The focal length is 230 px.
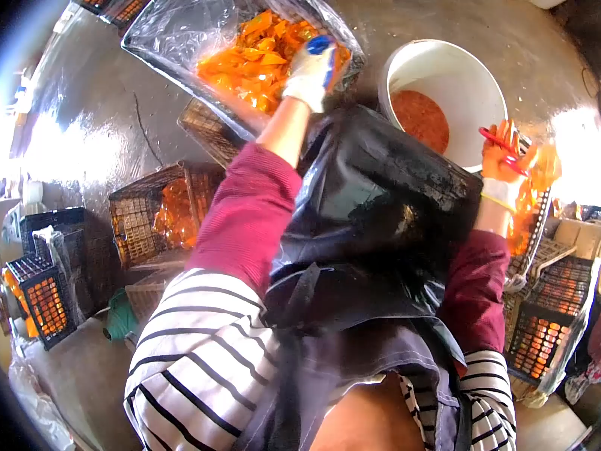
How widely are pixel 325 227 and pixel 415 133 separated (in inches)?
19.35

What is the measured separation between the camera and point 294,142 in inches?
12.52

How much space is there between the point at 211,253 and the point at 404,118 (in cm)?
68.0

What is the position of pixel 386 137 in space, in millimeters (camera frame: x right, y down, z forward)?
(125, -130, 307)

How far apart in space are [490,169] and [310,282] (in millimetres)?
340

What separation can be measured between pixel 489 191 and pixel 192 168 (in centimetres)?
71.9

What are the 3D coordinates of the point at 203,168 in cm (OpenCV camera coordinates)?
(-28.7, -16.3, 62.4)

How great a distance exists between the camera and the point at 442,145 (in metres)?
0.628

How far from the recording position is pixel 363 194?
1.152ft

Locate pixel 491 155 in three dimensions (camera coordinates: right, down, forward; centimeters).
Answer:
(32.0, -11.8, 27.9)

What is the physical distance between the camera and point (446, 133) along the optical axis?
61.9cm

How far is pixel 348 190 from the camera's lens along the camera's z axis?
35.0 centimetres

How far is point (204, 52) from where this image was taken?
0.370m

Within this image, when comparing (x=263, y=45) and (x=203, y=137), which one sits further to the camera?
(x=203, y=137)

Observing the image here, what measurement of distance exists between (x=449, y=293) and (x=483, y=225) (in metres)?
0.119

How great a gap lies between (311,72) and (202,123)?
0.491 meters

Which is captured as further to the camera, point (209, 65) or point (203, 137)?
point (203, 137)

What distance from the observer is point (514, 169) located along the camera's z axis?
23.7 centimetres

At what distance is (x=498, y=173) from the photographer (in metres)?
0.259

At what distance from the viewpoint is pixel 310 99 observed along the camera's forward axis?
0.309m
